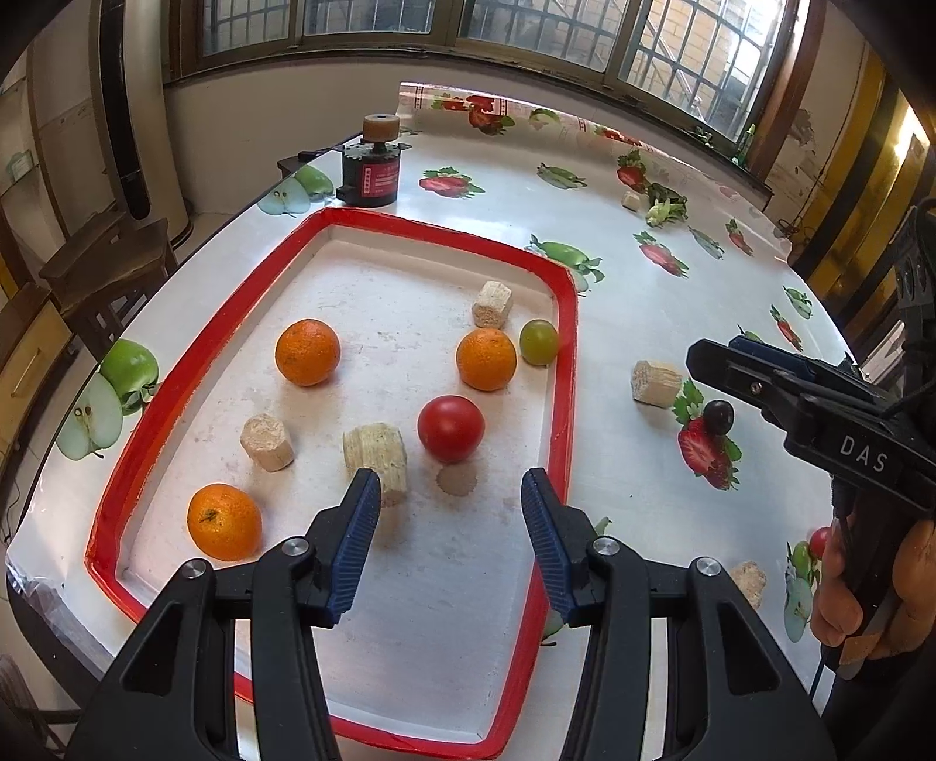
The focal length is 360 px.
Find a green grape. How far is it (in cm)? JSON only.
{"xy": [539, 341], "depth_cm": 21.2}
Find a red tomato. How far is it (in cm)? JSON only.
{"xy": [451, 426], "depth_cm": 16.4}
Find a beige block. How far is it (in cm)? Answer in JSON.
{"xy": [656, 382], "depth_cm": 21.0}
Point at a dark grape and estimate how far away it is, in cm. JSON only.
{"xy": [718, 416], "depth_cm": 20.9}
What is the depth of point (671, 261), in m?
0.360
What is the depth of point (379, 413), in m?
0.190
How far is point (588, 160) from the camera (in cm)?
49.0
